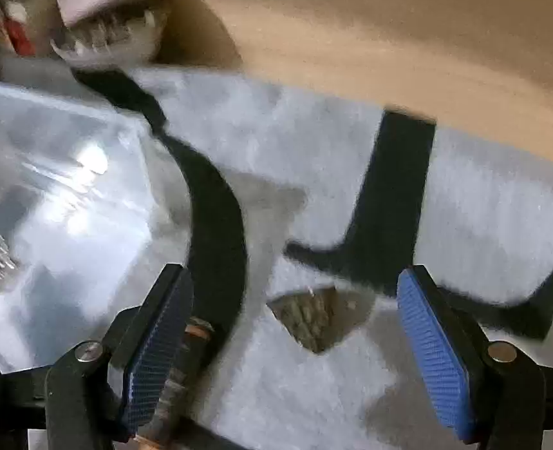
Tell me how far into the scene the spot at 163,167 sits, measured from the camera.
~256 millimetres
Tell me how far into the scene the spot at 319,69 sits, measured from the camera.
~337 millimetres
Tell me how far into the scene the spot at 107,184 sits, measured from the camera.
~220 millimetres
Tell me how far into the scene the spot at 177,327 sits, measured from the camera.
~96 millimetres
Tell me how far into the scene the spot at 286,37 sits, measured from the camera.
~323 millimetres
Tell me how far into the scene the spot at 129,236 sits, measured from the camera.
~224 millimetres
